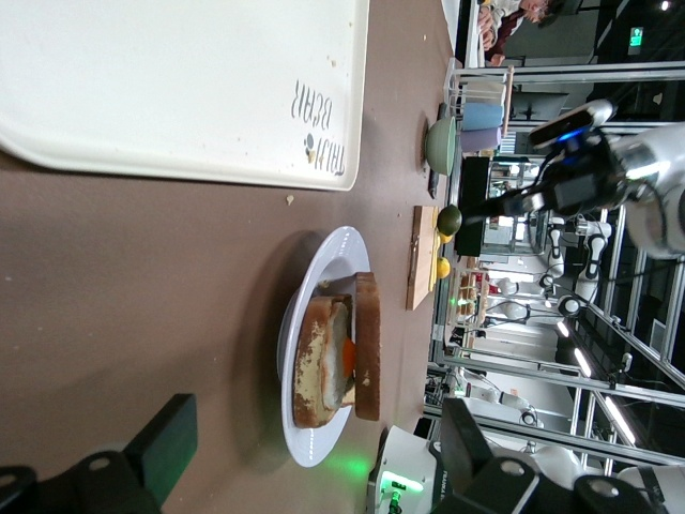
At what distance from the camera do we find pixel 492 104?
117.1cm

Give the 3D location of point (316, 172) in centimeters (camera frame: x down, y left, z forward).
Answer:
(-8.2, 2.7, 38.6)

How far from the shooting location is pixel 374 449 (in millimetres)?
769

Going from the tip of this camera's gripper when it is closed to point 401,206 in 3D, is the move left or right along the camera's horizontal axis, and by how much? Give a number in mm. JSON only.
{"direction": "right", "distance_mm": 115}

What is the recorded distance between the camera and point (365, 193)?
1.801ft

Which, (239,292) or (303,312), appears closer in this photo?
(239,292)

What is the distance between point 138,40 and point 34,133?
6.8cm

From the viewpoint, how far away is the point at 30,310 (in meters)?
0.154

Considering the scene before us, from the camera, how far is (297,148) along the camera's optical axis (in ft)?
1.119

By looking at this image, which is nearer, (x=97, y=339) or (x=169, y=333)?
(x=97, y=339)

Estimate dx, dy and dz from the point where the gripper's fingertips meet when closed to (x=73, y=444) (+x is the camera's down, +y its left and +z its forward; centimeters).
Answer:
(1.6, 10.6, 1.2)

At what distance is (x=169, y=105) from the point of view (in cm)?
20.3

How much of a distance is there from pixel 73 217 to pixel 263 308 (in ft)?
0.569

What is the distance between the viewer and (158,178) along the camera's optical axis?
206 mm

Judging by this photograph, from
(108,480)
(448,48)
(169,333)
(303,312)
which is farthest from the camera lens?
(448,48)

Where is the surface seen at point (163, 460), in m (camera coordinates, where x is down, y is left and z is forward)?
(0.060, 0.055, 0.124)

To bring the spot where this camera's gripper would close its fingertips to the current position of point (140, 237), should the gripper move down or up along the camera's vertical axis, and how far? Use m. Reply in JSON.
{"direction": "up", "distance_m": 0.074}

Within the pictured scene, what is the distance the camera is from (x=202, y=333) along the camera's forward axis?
0.832ft

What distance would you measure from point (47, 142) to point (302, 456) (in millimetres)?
280

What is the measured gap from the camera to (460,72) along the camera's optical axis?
3.880 feet

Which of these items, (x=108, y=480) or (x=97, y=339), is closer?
(x=108, y=480)

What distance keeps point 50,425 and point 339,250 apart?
260 mm

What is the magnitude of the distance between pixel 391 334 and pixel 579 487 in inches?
28.41

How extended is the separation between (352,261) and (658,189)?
331 millimetres

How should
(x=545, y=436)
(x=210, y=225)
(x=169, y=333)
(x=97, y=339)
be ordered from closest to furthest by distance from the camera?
(x=97, y=339) < (x=169, y=333) < (x=210, y=225) < (x=545, y=436)

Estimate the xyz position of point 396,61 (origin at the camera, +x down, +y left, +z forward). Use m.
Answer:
(-0.304, -0.077, 0.627)

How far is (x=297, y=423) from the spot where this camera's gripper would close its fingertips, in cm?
16.9
